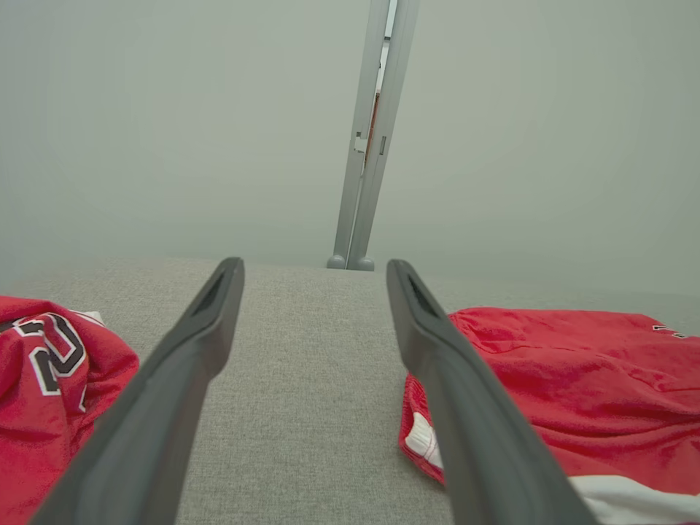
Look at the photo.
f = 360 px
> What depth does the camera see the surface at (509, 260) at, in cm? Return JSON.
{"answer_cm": 85.4}
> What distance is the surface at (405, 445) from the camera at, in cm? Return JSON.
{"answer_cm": 22.9}
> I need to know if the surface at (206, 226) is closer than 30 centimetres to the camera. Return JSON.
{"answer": false}
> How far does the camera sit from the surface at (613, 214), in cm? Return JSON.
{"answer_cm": 83.6}
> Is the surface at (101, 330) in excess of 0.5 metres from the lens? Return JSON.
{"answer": false}
